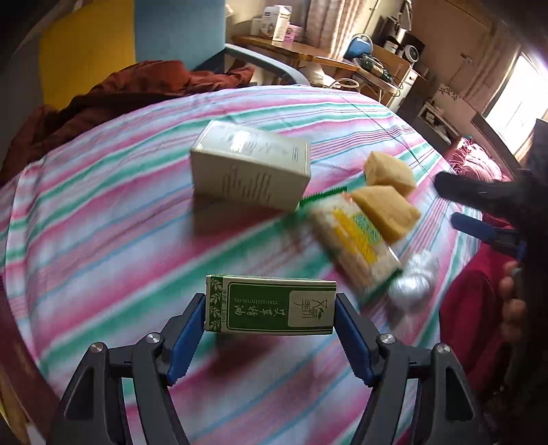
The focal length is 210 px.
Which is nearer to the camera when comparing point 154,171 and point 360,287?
point 360,287

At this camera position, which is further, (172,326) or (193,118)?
(193,118)

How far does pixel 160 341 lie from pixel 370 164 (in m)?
0.274

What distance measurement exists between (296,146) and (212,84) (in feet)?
0.962

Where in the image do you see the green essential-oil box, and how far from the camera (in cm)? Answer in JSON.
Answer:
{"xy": [271, 305], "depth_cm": 9.8}

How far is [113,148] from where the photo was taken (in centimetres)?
18.9

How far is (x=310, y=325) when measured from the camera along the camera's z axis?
99 millimetres

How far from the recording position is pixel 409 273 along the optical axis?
152 millimetres

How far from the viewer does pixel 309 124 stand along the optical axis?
28.8cm

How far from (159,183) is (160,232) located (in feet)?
0.185

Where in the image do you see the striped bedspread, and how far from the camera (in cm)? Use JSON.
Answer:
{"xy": [120, 212], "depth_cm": 15.3}

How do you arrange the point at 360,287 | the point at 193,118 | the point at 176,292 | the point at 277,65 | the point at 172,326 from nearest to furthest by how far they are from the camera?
1. the point at 172,326
2. the point at 176,292
3. the point at 360,287
4. the point at 193,118
5. the point at 277,65

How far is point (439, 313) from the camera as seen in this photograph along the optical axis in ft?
0.545

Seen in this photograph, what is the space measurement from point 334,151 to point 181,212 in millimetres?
217

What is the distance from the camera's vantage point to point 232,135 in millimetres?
160

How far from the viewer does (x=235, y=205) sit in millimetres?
183

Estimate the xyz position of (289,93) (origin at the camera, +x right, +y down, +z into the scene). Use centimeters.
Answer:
(4.0, -28.9, 34.3)

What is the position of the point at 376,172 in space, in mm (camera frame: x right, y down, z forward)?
(127, -80, 219)

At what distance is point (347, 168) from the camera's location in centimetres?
25.2
